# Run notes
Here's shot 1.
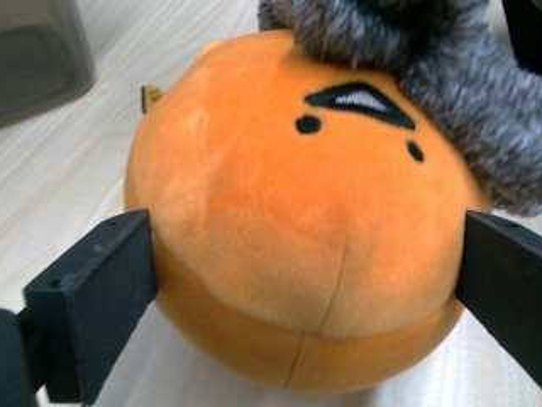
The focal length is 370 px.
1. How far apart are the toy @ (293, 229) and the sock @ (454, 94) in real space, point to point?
Roughly 5.2 centimeters.
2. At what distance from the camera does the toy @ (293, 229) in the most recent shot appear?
Roughly 7.3 centimeters.
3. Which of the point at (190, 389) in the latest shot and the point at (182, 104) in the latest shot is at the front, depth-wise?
The point at (182, 104) in the latest shot.
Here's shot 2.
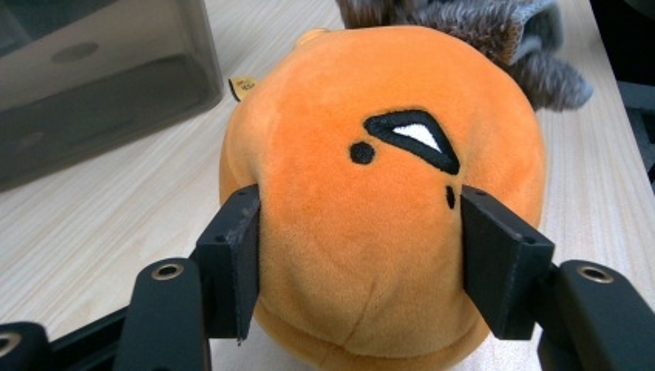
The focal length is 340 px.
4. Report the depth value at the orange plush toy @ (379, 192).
Roughly 8.1 centimeters.
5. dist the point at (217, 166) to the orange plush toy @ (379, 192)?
Roughly 16.7 centimeters.
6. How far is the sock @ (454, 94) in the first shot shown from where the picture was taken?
Roughly 8.7 centimeters.
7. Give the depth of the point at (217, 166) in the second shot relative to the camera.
Roughly 22.3 centimeters.
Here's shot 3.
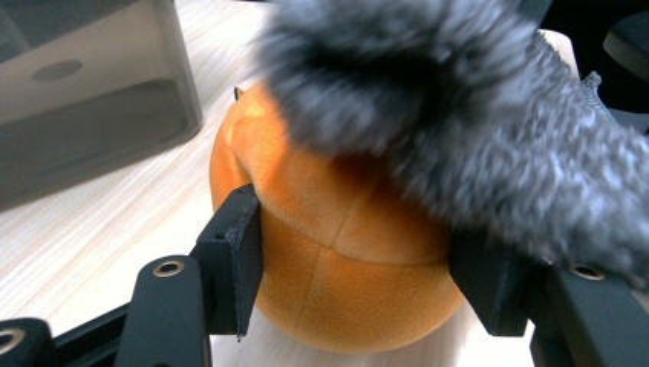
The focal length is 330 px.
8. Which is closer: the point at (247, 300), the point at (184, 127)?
The point at (247, 300).
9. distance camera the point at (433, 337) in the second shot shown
Roughly 8.2 centimeters.
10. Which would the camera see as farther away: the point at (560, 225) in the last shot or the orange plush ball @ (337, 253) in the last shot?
The orange plush ball @ (337, 253) in the last shot.
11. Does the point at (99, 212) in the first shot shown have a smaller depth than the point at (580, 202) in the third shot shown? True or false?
False.
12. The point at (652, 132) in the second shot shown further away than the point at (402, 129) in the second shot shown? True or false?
True.
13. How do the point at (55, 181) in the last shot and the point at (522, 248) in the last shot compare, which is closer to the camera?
The point at (522, 248) in the last shot.
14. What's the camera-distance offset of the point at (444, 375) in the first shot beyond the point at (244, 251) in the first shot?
Roughly 6.8 centimeters.
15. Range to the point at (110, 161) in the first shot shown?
Roughly 21.1 centimeters.
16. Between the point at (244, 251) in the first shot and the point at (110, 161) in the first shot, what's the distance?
Roughly 16.4 centimeters.
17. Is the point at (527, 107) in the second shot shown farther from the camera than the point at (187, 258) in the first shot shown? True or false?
True.
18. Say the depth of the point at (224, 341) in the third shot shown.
Roughly 15.6 centimeters.
